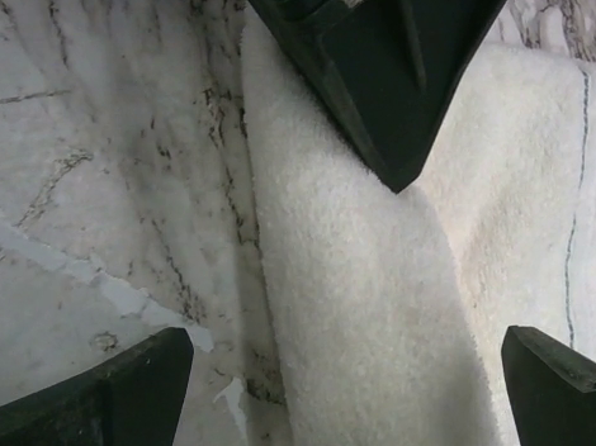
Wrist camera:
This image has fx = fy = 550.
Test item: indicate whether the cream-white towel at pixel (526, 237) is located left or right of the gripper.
Right.
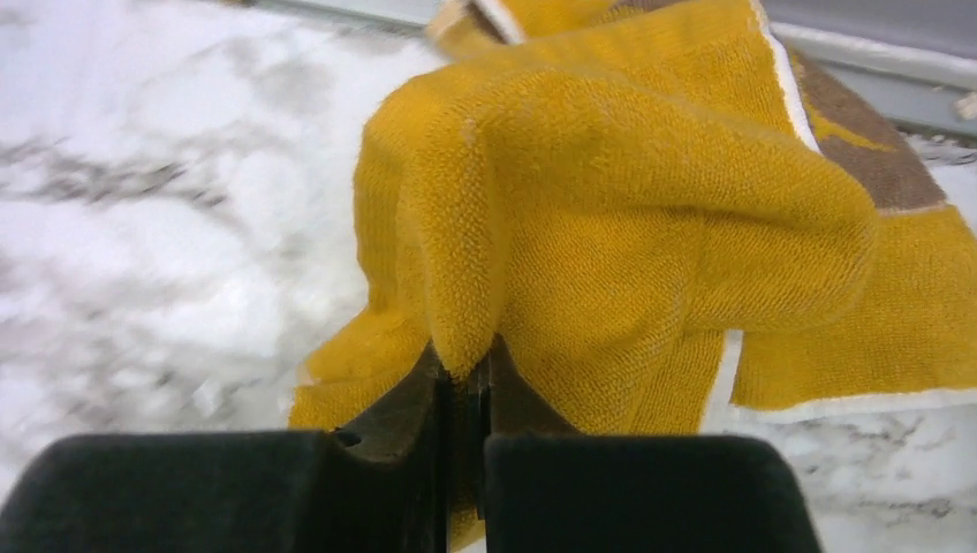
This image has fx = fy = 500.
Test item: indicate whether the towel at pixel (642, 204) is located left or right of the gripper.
Right.
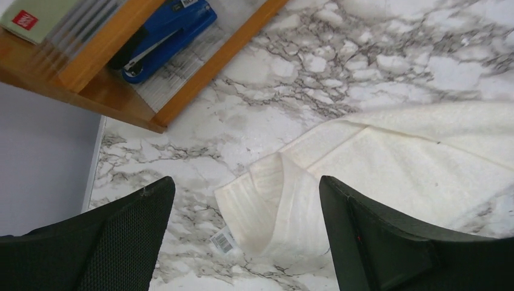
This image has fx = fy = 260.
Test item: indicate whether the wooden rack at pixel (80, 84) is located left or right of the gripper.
Left.
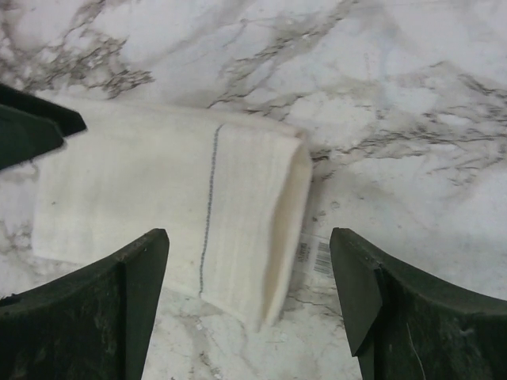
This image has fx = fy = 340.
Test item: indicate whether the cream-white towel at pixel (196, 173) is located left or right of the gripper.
Left.
